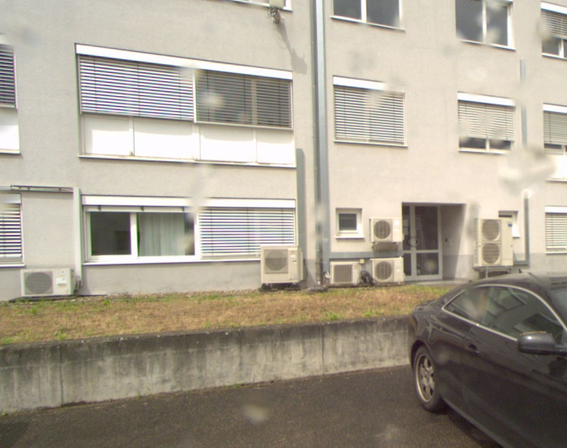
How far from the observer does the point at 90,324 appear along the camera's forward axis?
8.27 m

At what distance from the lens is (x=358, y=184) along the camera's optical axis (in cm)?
1142

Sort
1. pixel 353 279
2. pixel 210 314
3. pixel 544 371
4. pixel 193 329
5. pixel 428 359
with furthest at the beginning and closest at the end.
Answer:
pixel 353 279 → pixel 210 314 → pixel 193 329 → pixel 428 359 → pixel 544 371

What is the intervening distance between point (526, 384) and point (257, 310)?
261 inches

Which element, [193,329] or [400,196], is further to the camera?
[400,196]

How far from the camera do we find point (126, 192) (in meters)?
11.0

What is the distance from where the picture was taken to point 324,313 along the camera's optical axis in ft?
24.5

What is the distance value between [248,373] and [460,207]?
8.25 m

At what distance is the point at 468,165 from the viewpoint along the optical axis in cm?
1170

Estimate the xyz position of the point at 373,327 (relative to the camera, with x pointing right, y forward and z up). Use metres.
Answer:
(1.24, 6.09, -1.41)

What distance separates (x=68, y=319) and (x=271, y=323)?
3.80 meters

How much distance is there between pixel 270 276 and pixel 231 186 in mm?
2216

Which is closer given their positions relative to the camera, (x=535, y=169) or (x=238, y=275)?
(x=238, y=275)

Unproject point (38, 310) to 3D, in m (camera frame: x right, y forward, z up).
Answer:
(-4.25, 9.99, -1.66)

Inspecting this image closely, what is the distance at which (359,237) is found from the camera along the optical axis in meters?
11.5

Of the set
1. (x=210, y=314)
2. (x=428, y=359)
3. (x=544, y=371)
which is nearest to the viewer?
(x=544, y=371)

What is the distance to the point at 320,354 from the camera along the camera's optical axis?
18.5 ft

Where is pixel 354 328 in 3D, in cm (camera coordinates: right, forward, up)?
(96, 606, -140)

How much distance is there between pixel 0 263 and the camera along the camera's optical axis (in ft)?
35.4

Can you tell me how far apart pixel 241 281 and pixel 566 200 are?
9.48 m

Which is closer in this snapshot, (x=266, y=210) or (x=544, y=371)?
(x=544, y=371)

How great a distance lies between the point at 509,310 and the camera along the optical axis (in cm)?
300

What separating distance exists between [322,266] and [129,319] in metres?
4.39
